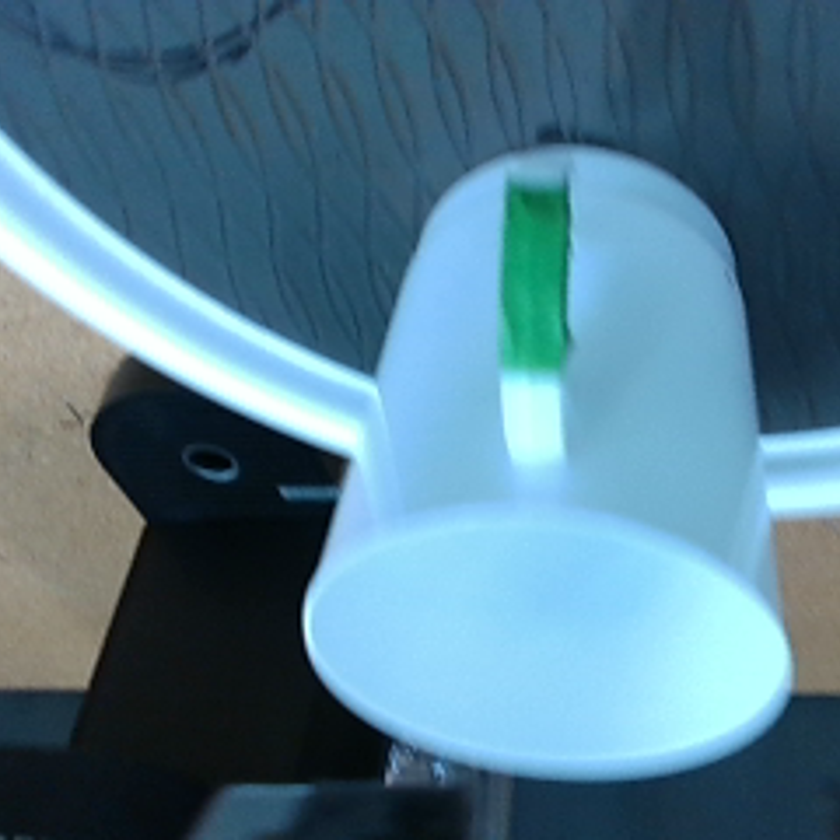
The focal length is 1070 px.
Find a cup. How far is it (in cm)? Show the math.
Pixel: (568, 621)
Edge pixels: (483, 167), (565, 778)
Size in the image = sqrt((565 - 483)^2 + (778 - 167)^2) = 616 px
Physical size: about 11.0 cm
Distance from the camera = focal length * physical size / size in the image = 1070 * 11.0 / 616 = 19.1 cm
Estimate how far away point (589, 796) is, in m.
0.738
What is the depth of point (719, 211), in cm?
19.9
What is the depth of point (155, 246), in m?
0.219
